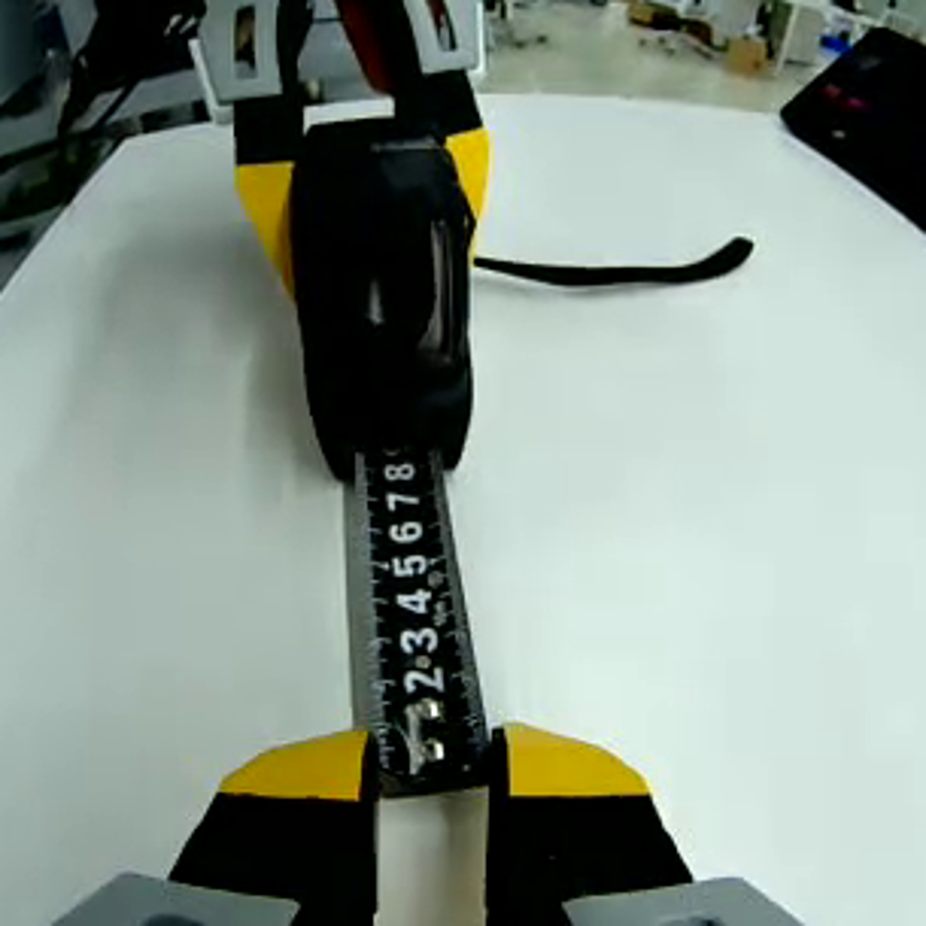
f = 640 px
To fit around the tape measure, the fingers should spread 0.9 in.
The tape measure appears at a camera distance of 4.9 in.
